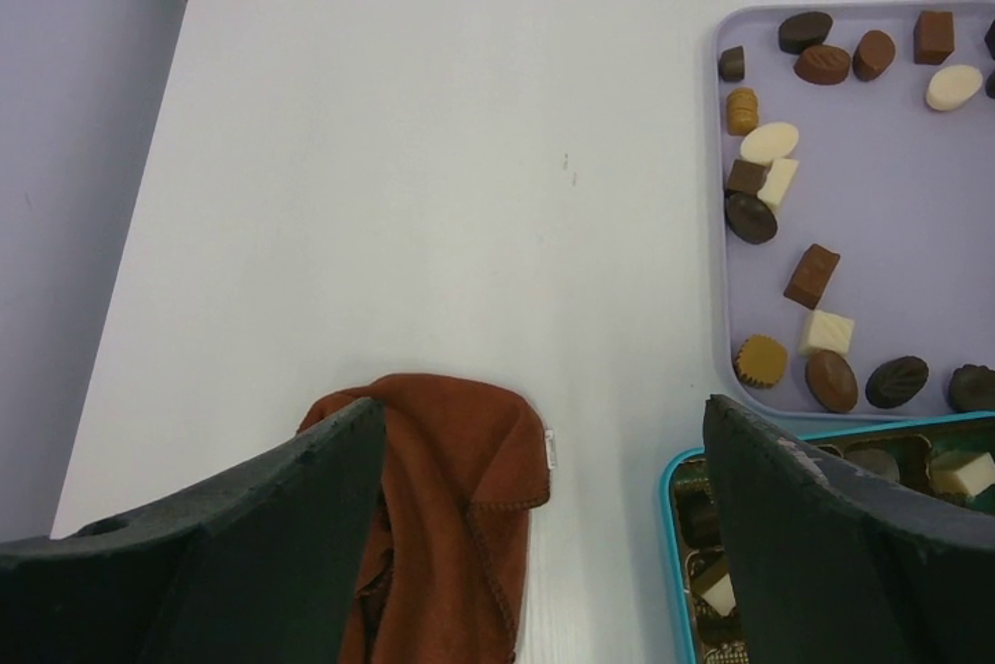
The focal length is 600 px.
> Gust hitting the purple tray near (x=937, y=194) on its centre-facing side: would it move right or left in the photo?
(A) right
(B) left
(A)
> In a 1x2 grid whose cells are indexed by decreasing x, which cell contains the purple tray near (x=937, y=194), column 0 or column 1?
(A) column 1
(B) column 0
(B)
